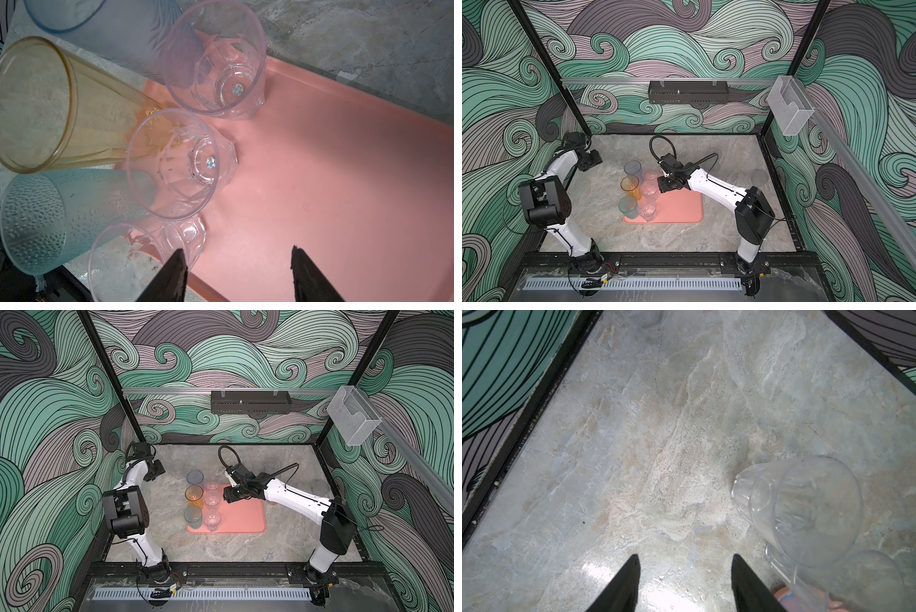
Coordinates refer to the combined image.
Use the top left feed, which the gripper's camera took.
- the blue-grey tumbler at [98, 19] offset from gripper (L/R): 8.8 centimetres left
- in-hand camera vertical offset from the tool axis to the blue-grey tumbler at [98, 19]: 10.3 centimetres up
- the teal tumbler at [54, 218] horizontal side vs hand: Left
- TCP approach distance the blue-grey tumbler at [98, 19]: 8.1 centimetres
- the teal tumbler at [54, 218] along-axis offset from the jaw tips: 4.7 centimetres
